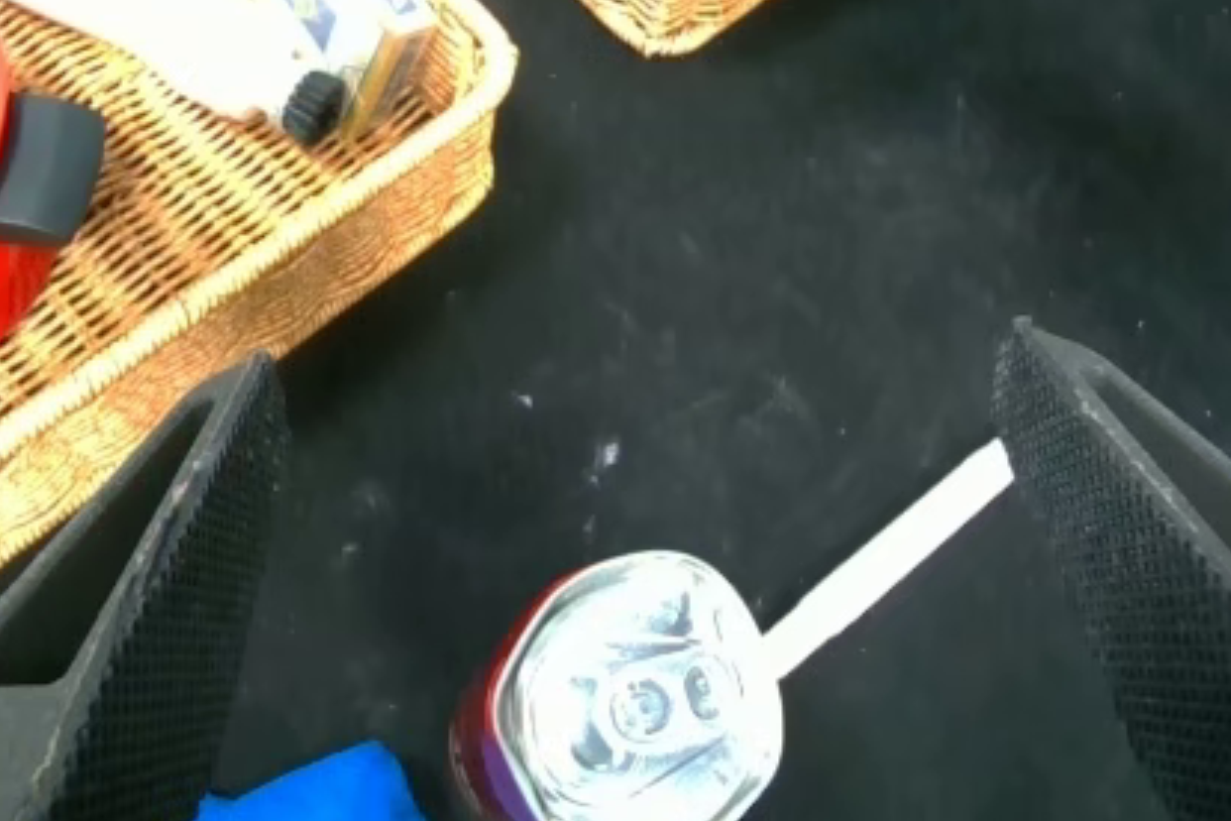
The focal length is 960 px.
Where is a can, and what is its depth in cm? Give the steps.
Location: (616, 736)
Edge pixels: (514, 627), (750, 804)
Size in the image = √((750 - 514)² + (804 - 627)²) = 295 px
Real size ≈ 5.1 cm
Depth = focal length · real size / size in the image = 960 · 5.1 / 295 = 16.6 cm
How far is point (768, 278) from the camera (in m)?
0.380
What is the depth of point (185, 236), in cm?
33.8
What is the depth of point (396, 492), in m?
0.326
